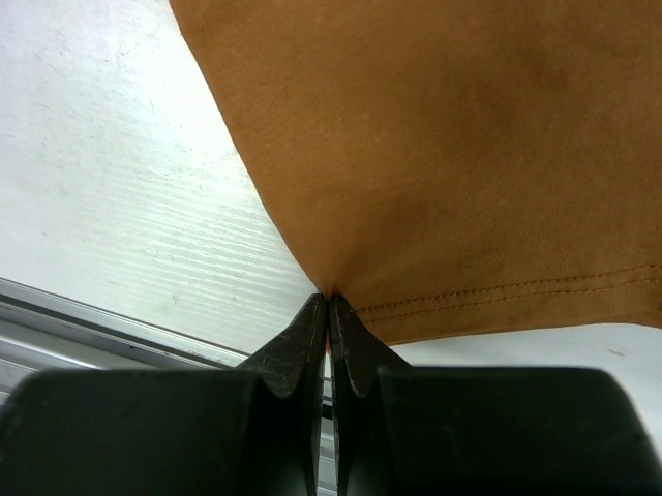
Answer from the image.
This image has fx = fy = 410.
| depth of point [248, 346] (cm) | 17.1 |
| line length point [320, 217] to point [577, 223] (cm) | 7.6 |
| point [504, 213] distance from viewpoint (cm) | 11.9 |
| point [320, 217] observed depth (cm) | 12.8 |
